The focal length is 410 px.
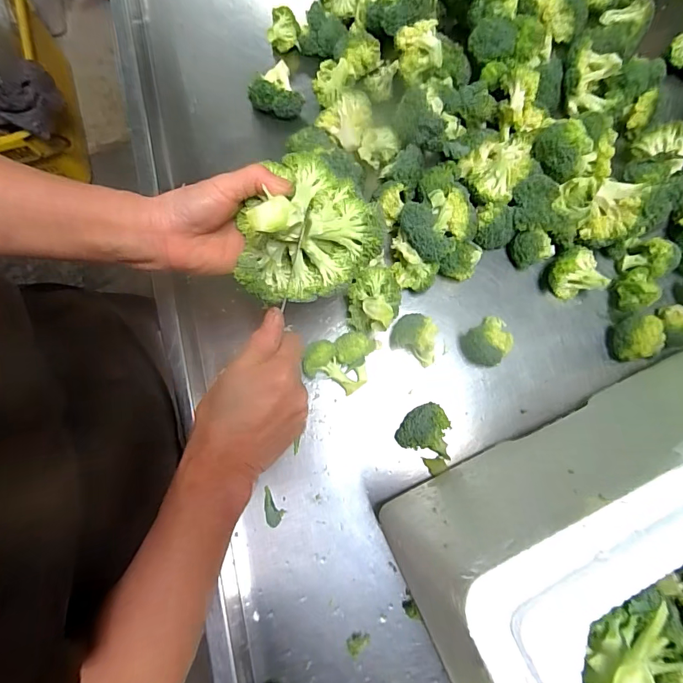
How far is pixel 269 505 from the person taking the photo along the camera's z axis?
43.6cm

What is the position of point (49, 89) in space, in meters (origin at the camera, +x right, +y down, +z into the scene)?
(-0.774, -0.670, 1.096)

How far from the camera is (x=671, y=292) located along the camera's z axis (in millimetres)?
490

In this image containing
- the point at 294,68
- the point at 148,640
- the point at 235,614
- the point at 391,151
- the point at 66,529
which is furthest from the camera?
the point at 294,68

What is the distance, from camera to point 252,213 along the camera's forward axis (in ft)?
0.928

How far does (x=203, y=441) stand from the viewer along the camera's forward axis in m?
0.287

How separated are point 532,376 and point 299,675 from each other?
0.398 meters

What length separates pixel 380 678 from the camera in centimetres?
40.5

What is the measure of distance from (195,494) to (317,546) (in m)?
0.204

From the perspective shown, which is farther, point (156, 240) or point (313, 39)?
point (313, 39)

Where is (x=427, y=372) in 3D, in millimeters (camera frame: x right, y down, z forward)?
(97, 35, 458)

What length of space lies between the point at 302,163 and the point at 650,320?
0.398 meters

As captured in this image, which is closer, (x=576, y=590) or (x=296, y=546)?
(x=576, y=590)

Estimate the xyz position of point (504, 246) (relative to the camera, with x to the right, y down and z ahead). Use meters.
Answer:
(0.196, -0.114, 0.489)

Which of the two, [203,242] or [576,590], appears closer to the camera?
[576,590]

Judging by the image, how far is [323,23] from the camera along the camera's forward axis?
19.85 inches

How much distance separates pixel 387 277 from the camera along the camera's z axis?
44.0 cm

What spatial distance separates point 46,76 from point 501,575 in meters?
1.522

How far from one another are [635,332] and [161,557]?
19.24 inches

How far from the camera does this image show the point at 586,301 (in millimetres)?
486

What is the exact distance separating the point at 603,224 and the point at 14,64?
1423 mm

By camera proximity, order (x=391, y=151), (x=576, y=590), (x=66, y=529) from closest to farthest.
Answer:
(x=576, y=590) < (x=66, y=529) < (x=391, y=151)

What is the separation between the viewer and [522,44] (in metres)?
0.470
